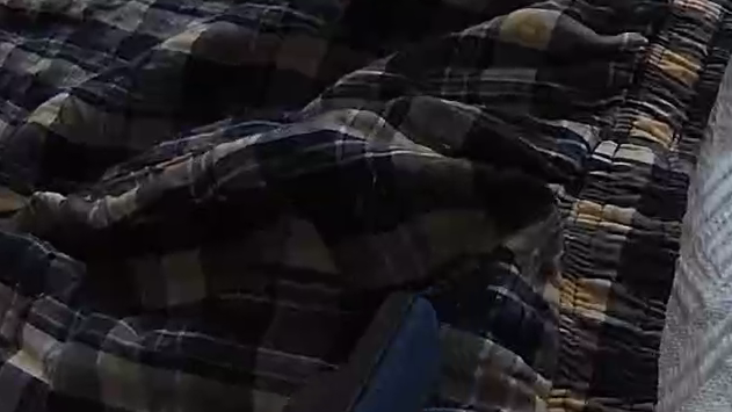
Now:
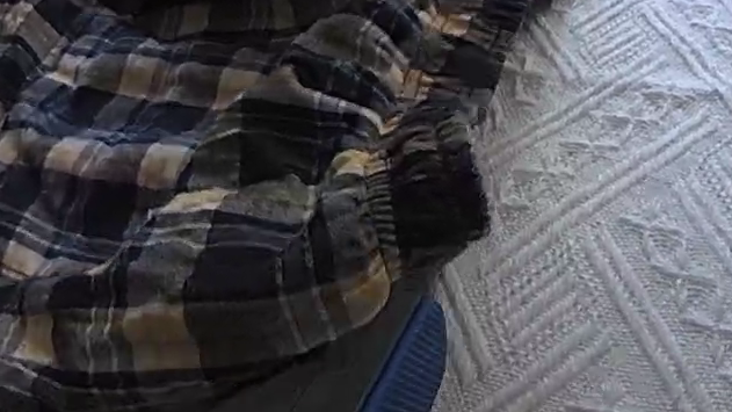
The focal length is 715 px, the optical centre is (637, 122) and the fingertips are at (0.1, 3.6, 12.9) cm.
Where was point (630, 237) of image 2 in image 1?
out of view
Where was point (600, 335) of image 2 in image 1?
out of view
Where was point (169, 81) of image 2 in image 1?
[174, 397]
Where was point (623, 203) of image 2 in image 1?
out of view
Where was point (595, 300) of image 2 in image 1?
out of view
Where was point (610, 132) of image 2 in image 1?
out of view
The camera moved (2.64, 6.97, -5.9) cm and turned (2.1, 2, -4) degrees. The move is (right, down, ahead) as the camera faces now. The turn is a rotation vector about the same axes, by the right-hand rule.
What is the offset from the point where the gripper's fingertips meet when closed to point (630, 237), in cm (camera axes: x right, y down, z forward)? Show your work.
In image 1: out of view, so can't triangulate
Depth ≈ 19.1 cm
Right of the camera = (x - centre x) * depth / focal length = (630 - 637) * 19.1 / 715 = -0.2 cm
Down from the camera = (y - centre y) * depth / focal length = (237 - 122) * 19.1 / 715 = 3.1 cm
Offset = (right, down, depth) - fingertips = (-0.2, 3.1, 19.1) - (0.1, 3.6, 12.9) = (-0.3, -0.5, 6.2) cm
Would the fingertips close on that exact spot? no
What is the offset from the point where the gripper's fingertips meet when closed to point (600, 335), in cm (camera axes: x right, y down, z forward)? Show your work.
In image 1: out of view, so can't triangulate
Depth ≈ 16.9 cm
Right of the camera ≈ -0.9 cm
Down from the camera ≈ 5.2 cm
Offset = (right, down, depth) - fingertips = (-0.9, 5.2, 16.9) - (0.1, 3.6, 12.9) = (-1.0, 1.6, 4.0) cm
Would the fingertips close on that exact spot? no
